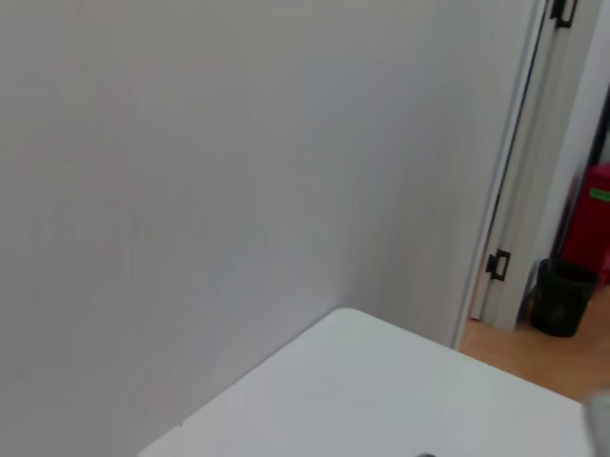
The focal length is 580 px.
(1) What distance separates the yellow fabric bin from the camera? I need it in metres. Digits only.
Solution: No yellow fabric bin in view
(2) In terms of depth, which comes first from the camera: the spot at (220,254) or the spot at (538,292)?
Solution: spot at (220,254)
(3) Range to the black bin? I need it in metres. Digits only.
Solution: 2.222
